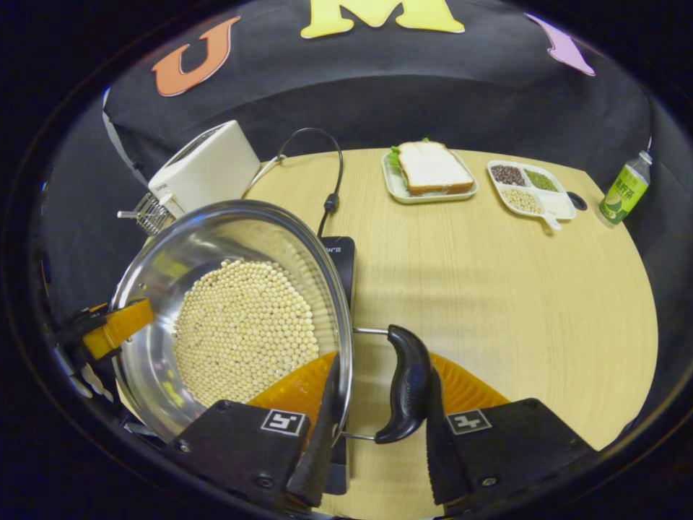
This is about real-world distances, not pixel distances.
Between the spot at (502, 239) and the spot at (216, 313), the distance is 38.4 centimeters.
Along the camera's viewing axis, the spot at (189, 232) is 21.1 centimeters out.
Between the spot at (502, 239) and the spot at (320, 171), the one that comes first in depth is the spot at (502, 239).
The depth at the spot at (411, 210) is 34.0 centimeters.
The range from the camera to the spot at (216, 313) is 22.2 centimeters.
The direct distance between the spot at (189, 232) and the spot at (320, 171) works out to 31.1 centimeters.
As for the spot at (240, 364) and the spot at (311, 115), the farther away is the spot at (311, 115).
